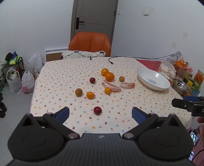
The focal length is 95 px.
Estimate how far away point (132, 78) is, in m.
0.487
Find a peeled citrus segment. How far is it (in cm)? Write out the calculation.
Pixel: (112, 87)
Edges: (102, 82), (120, 91)
Size in the image = sqrt((120 - 102)^2 + (91 - 82)^2) = 20 px
Actual size ≈ 8.5 cm
Distance from the camera = focal length * actual size / size in the image = 95 * 8.5 / 20 = 40.4 cm
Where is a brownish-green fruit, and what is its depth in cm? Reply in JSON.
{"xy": [78, 92], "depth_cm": 32.2}
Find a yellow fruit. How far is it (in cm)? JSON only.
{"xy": [90, 95], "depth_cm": 32.1}
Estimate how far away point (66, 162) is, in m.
0.034
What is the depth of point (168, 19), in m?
0.702
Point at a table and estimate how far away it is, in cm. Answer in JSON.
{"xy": [61, 79], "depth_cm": 40.4}
